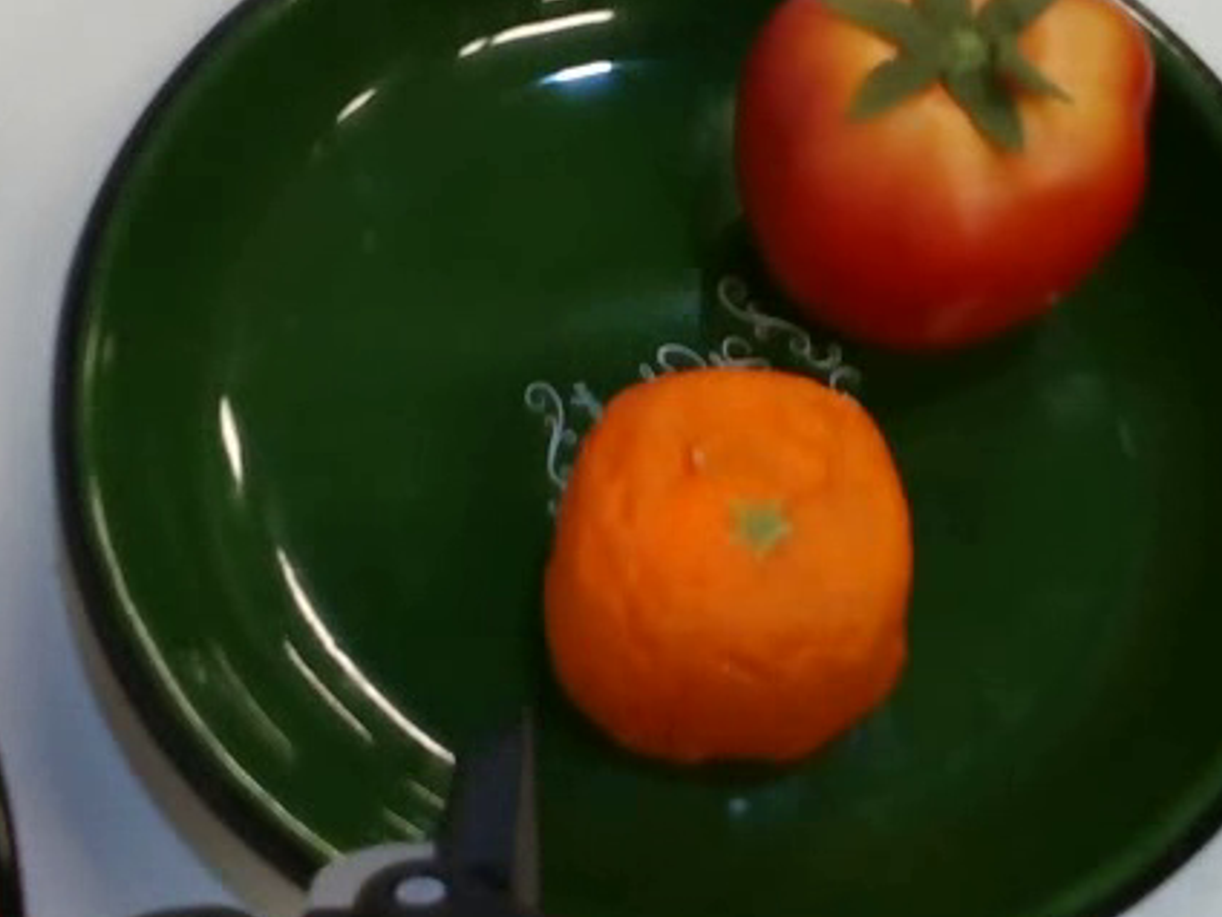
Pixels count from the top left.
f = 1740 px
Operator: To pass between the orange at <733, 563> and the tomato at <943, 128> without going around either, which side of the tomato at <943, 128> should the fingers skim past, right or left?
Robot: Left
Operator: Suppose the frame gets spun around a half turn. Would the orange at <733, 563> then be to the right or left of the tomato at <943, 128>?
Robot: Right
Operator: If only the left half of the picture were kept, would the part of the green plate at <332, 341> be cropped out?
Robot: No
